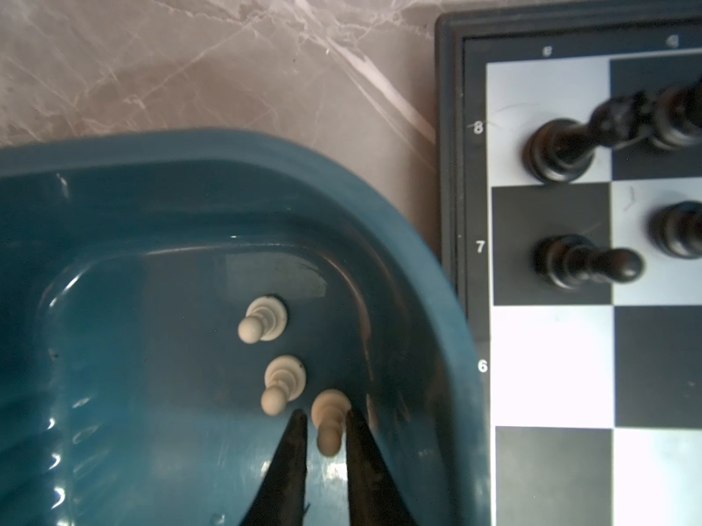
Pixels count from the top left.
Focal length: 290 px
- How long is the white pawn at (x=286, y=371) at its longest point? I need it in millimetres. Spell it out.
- twenty-one millimetres
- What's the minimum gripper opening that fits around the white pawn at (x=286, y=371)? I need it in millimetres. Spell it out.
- fifteen millimetres
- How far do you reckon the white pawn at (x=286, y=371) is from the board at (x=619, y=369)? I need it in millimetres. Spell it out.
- one hundred eight millimetres
